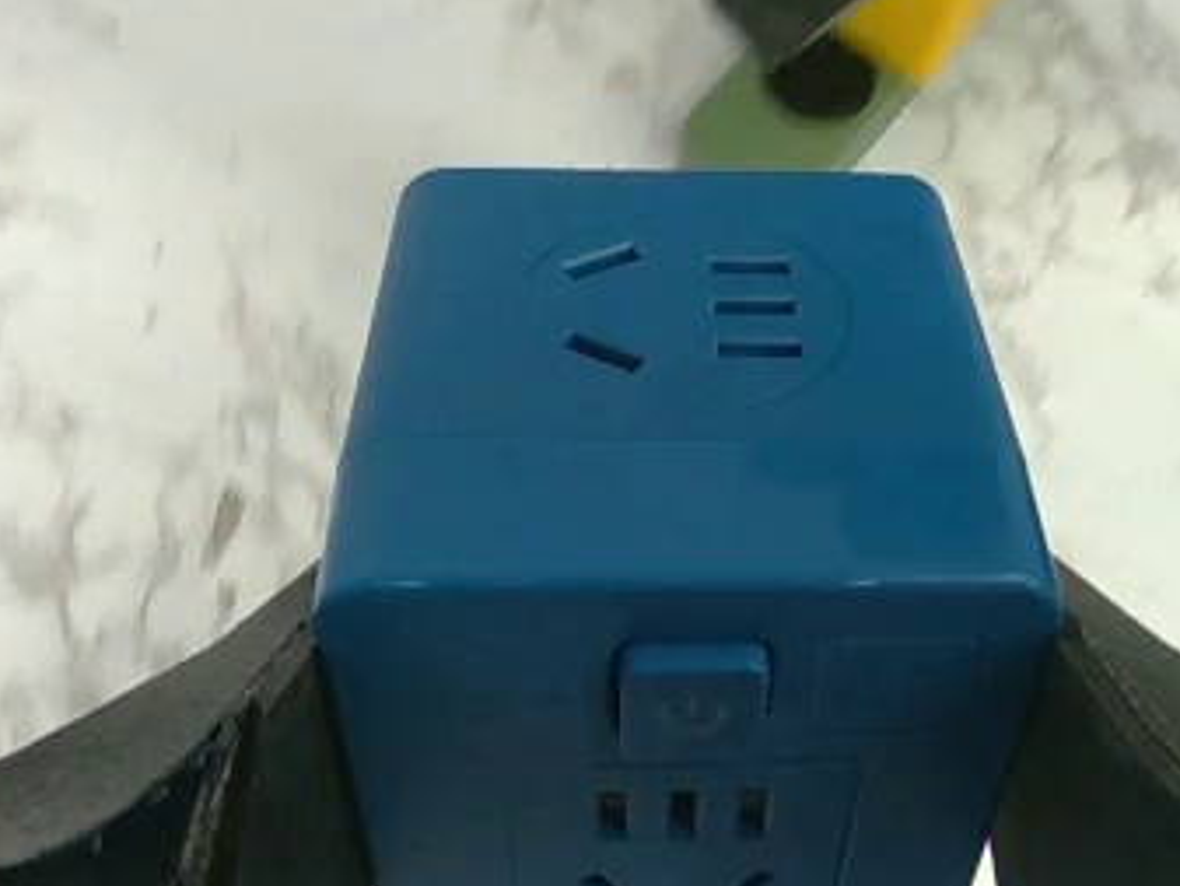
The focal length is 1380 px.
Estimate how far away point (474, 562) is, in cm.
10.5
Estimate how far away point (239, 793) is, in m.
0.09
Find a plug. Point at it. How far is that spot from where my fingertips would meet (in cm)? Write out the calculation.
Where the fingertips would meet: at (694, 558), depth ≈ 14.9 cm
Plug: at (695, 600), depth ≈ 10.5 cm
Ahead = object depth − fingertip depth = 10.5 − 14.9 = -4.4 cm
Right of the fingertips ≈ 0.1 cm
Down from the fingertips ≈ -0.2 cm
Distance = √(ahead² + right² + down²) = √((-4.4)² + 0.1² + (-0.2)²) = 4.4 cm
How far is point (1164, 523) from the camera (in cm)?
42.6
